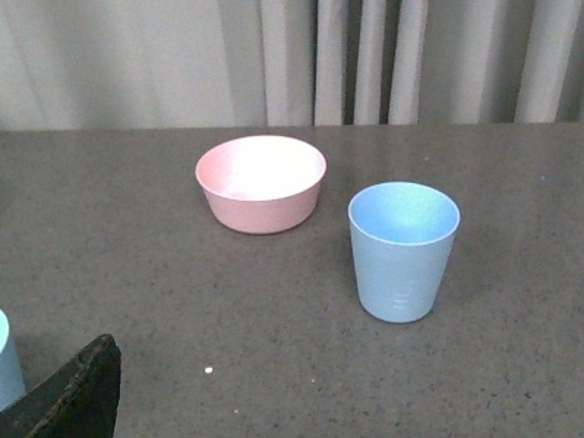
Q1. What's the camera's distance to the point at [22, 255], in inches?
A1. 20.3 in

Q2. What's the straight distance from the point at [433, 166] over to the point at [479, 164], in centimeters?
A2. 5.0 cm

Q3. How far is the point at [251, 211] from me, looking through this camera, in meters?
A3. 0.506 m

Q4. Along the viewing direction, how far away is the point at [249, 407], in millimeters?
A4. 369 mm

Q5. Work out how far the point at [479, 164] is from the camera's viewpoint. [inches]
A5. 24.7 in

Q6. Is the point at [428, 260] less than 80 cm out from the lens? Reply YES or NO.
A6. YES

